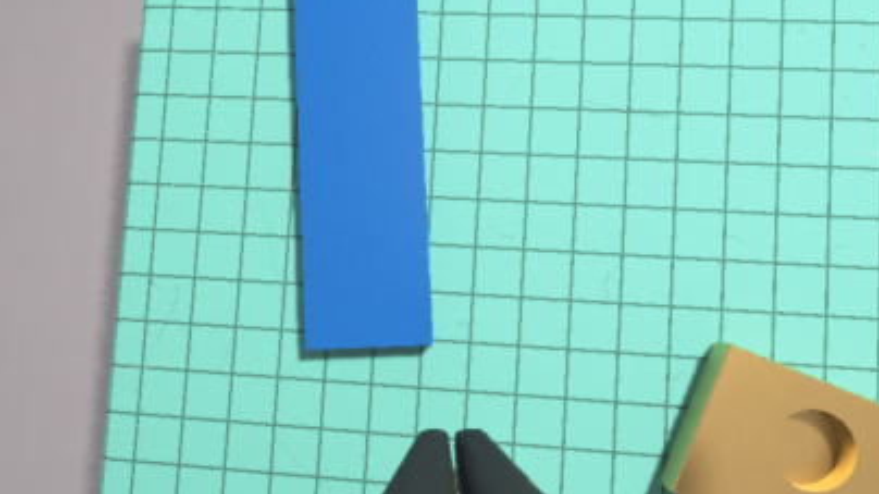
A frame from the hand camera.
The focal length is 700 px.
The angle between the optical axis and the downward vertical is 6°.
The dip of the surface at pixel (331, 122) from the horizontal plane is 0°.
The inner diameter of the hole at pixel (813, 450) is 2 cm.
